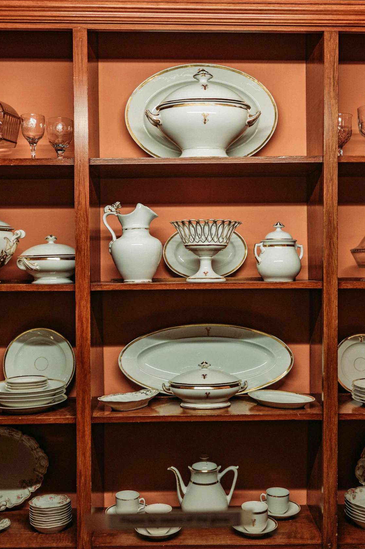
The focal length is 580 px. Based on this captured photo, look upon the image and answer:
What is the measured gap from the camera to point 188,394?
6.33 ft

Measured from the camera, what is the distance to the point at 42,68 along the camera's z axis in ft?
7.20

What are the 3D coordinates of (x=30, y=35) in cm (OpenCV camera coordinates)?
(-57, -89, 218)

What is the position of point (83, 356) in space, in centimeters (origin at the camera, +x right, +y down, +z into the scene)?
(-32, 27, 191)

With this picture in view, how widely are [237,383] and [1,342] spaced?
91cm

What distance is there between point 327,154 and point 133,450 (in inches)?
50.8

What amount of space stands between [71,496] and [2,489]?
0.83 feet

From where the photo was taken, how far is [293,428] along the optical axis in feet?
7.21

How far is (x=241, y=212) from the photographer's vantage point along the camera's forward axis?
218 centimetres

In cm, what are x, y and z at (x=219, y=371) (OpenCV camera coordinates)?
(13, 34, 203)

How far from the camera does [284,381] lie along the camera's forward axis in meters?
2.19

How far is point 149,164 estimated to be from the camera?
1906 mm

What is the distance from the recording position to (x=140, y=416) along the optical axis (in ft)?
6.24

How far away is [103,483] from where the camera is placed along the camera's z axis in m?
2.19

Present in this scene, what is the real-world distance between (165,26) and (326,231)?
87 centimetres

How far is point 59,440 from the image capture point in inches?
86.9

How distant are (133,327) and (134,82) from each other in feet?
3.02

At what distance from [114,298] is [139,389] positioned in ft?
1.17
